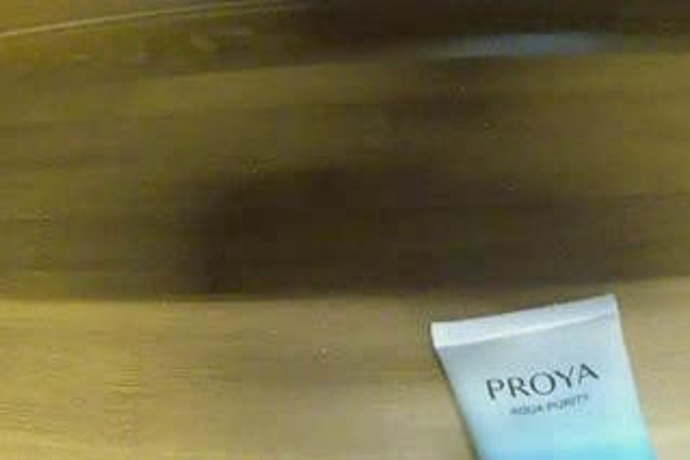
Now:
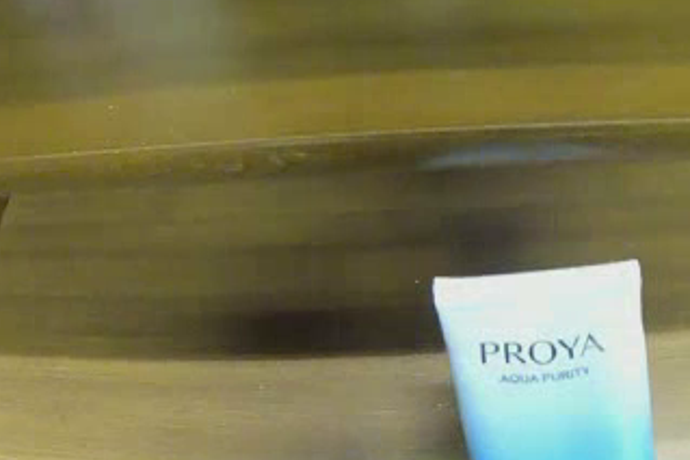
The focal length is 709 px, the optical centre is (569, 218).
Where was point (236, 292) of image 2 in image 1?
[207, 208]
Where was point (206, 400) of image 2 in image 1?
[165, 353]
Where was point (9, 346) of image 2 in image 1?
out of view
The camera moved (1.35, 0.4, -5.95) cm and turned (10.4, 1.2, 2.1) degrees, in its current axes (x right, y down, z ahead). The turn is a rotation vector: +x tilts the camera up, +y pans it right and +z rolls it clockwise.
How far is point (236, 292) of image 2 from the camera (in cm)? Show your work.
In image 1: (207, 208)
Lens distortion: too large to triangulate
Depth by eye ≈ 24.5 cm
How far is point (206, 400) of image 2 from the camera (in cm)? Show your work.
In image 1: (165, 353)
Lens distortion: too large to triangulate
Depth by eye ≈ 21.6 cm
